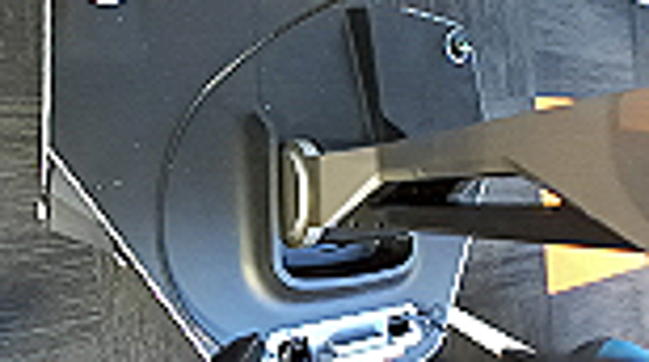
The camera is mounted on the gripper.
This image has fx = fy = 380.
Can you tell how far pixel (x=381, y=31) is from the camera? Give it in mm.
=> That's 610 millimeters.
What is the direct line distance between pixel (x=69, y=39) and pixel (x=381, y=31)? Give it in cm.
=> It comes to 43 centimeters.
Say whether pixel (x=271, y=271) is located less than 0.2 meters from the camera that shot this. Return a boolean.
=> false
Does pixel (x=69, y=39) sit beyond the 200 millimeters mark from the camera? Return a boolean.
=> true
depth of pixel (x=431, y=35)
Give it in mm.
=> Roughly 663 millimeters.
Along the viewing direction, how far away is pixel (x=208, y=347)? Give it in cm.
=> Approximately 39 centimeters.
